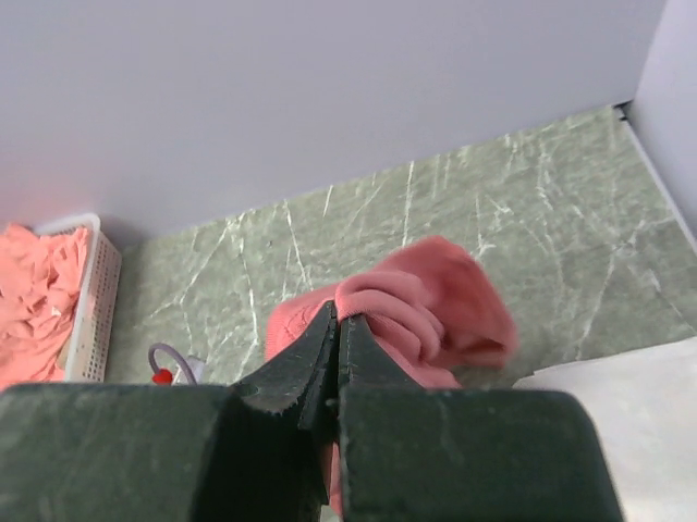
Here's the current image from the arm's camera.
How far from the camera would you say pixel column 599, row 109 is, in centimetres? About 67.9 centimetres.
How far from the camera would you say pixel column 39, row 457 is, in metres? The camera is 0.031 metres from pixel column 39, row 457.
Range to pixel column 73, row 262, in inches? I'd say 29.2 inches.
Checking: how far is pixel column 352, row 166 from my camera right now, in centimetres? Its depth is about 74.7 centimetres.
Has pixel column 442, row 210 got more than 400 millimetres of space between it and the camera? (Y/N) Y.
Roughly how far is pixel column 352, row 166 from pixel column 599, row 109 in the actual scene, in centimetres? 41.0 centimetres or so.
